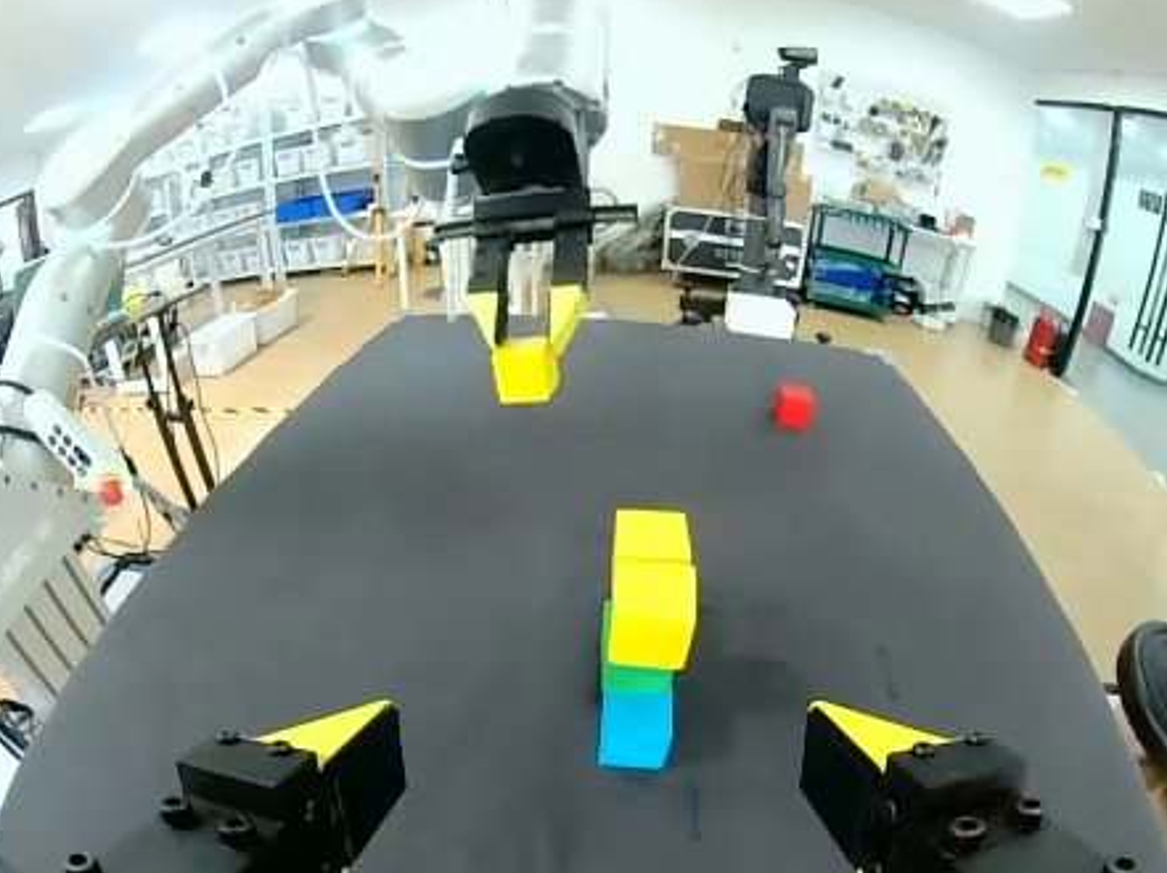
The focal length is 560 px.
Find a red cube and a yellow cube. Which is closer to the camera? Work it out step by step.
Red cube: at (797, 403), depth ≈ 49.3 cm
Yellow cube: at (654, 593), depth ≈ 20.5 cm
Compare the depths: 20.5 < 49.3
Closer to the camera: yellow cube
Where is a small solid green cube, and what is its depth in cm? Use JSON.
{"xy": [615, 678], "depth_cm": 23.4}
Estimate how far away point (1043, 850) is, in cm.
4.5
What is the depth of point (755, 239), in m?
2.308
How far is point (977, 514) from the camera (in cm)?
41.9
